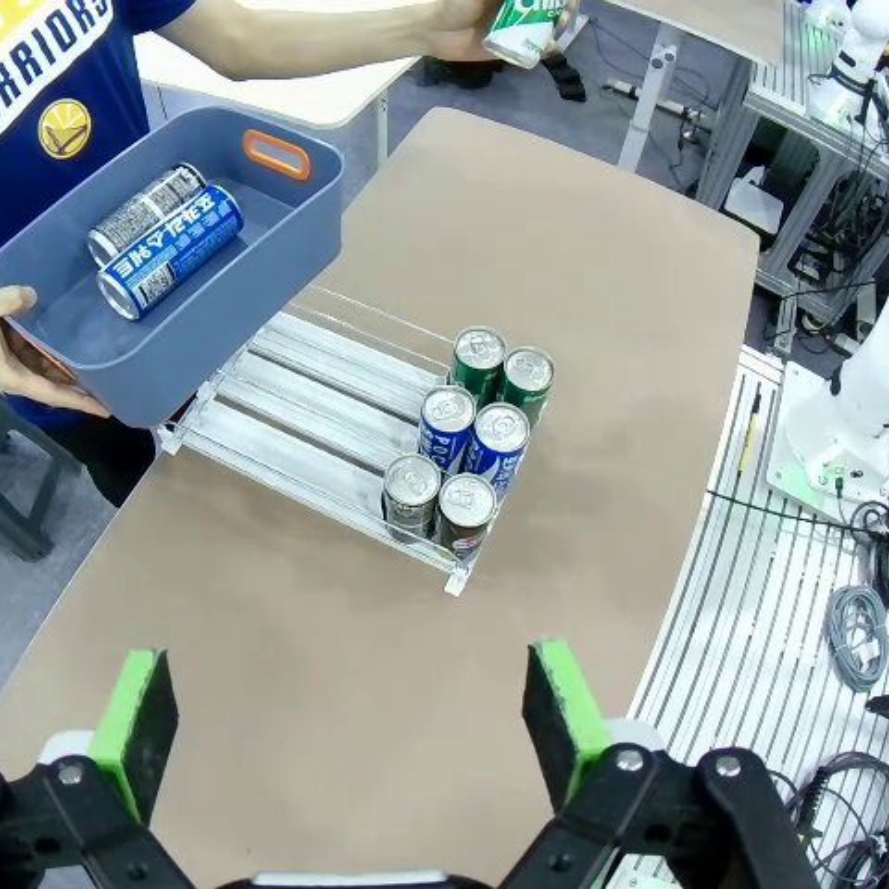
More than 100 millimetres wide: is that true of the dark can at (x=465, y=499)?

no

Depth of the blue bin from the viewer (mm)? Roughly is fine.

About 448 millimetres from the camera.

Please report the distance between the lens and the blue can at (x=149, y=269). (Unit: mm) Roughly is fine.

That's 507 millimetres.

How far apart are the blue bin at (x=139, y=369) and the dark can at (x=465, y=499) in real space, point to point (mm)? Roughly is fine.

About 306 millimetres.

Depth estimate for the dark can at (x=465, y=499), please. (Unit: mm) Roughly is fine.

It's roughly 593 millimetres from the lens.

